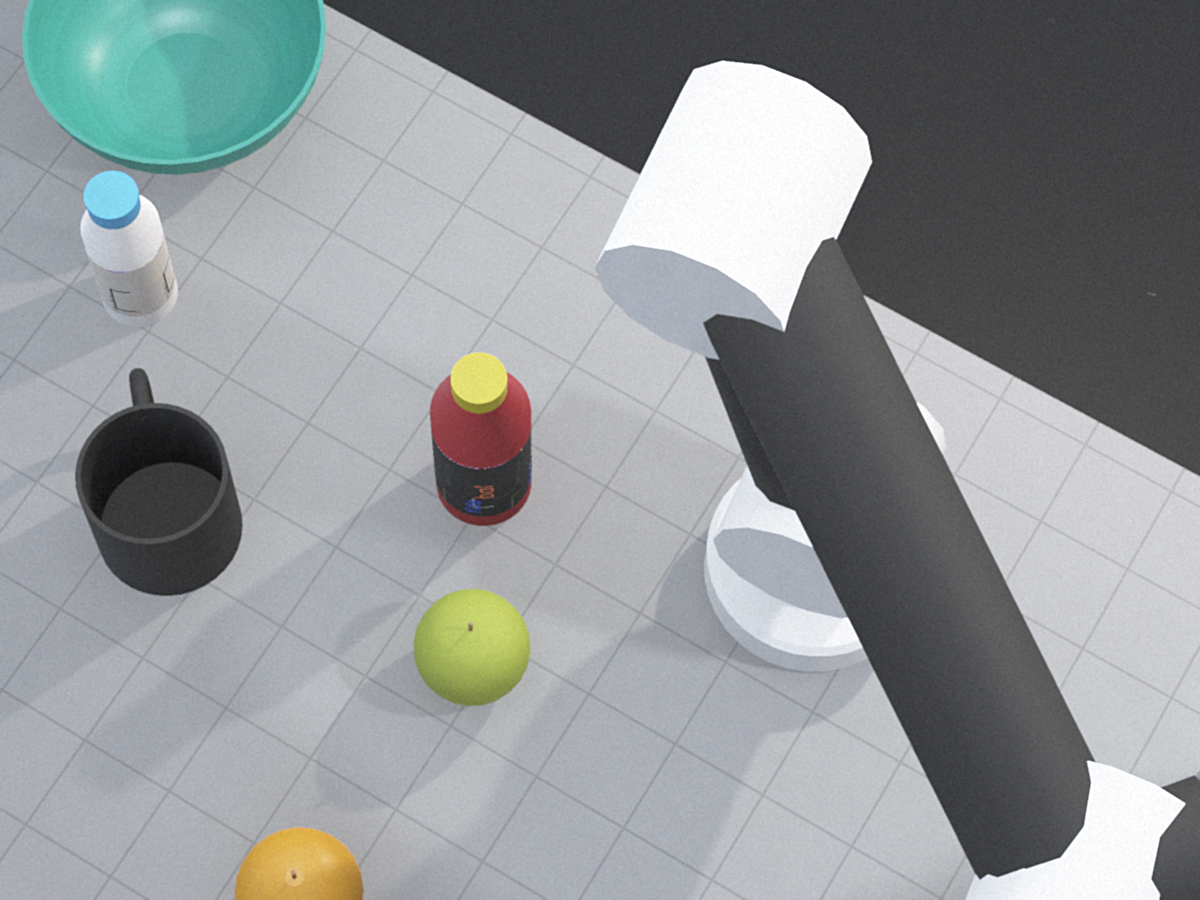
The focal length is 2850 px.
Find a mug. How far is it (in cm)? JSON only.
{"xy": [159, 495], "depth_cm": 164.3}
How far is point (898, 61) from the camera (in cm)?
271.5
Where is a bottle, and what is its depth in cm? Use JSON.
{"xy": [481, 441], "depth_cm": 154.2}
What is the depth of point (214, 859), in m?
1.564
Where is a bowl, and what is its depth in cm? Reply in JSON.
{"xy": [173, 75], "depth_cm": 175.1}
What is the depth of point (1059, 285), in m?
2.626
